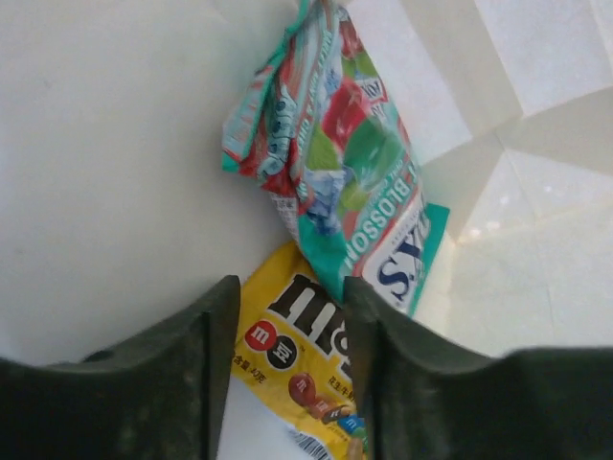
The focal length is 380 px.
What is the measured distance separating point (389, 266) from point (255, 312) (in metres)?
0.077

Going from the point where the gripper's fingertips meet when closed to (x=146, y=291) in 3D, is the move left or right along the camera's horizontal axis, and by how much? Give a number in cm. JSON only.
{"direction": "left", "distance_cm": 4.7}

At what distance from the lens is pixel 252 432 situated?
148 millimetres

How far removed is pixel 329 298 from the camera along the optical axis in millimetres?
171

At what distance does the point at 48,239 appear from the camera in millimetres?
106

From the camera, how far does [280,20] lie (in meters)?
0.190

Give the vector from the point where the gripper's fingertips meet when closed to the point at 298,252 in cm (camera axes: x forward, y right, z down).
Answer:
(2.5, 0.2, -0.9)

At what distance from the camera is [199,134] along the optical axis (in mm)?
147

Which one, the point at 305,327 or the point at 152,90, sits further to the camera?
the point at 305,327

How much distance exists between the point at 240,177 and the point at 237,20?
0.239 ft

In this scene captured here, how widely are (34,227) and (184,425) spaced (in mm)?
71

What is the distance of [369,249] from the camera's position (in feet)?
0.605

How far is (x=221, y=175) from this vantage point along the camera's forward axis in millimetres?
152

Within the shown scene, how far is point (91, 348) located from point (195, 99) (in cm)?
9.6

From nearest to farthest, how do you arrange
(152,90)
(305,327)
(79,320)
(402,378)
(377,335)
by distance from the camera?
1. (402,378)
2. (377,335)
3. (79,320)
4. (152,90)
5. (305,327)

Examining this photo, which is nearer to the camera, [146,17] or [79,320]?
[79,320]

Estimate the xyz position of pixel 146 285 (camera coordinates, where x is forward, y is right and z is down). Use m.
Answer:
(0.125, -0.054, 0.018)

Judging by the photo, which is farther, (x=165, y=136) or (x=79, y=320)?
(x=165, y=136)

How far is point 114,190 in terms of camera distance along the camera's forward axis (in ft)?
0.397

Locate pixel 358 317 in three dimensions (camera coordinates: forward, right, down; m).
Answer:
(0.105, 0.014, 0.024)

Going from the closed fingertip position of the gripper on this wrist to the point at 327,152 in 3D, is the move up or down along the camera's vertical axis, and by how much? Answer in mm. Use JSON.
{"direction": "up", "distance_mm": 53}

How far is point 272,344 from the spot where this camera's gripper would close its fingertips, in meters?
0.028

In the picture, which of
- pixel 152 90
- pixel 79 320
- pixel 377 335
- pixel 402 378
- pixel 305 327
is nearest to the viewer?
pixel 402 378

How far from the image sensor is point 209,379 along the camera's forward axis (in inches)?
3.87

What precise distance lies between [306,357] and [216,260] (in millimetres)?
55

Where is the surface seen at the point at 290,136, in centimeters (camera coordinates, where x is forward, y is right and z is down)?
(15.1, -0.7, -3.8)
